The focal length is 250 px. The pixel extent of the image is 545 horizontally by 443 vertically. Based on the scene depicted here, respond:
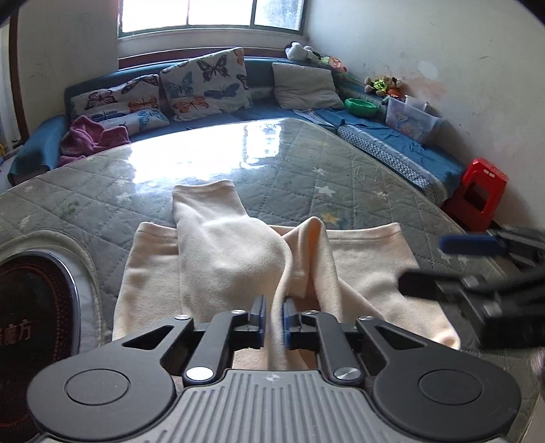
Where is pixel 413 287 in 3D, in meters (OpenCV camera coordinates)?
(0.075, 0.025, 0.120)

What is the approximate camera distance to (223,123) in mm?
1396

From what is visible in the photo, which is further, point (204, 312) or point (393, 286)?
point (393, 286)

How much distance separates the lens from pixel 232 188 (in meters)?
0.286

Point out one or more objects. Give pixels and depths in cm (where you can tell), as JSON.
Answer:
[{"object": "red stool", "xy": [477, 194], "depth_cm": 125.7}, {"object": "round black hob", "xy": [31, 307]}, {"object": "quilted grey table", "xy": [341, 170], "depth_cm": 38.1}, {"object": "cream garment", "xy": [225, 259], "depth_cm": 19.4}]

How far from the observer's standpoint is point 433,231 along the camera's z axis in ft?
0.976

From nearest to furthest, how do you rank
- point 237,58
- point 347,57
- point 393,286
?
point 393,286
point 237,58
point 347,57

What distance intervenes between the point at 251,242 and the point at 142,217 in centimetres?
14.2

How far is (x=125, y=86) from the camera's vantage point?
44.86 inches

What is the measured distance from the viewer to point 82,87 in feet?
3.376

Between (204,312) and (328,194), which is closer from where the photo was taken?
(204,312)

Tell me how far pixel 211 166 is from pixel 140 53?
2.255 metres

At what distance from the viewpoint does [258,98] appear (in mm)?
1740

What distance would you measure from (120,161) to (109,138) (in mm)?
929

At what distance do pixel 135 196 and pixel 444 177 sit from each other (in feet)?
4.889

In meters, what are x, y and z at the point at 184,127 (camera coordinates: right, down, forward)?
(-0.521, -0.657, 1.302)

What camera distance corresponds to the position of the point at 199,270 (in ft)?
0.616

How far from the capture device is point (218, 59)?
53.32 inches
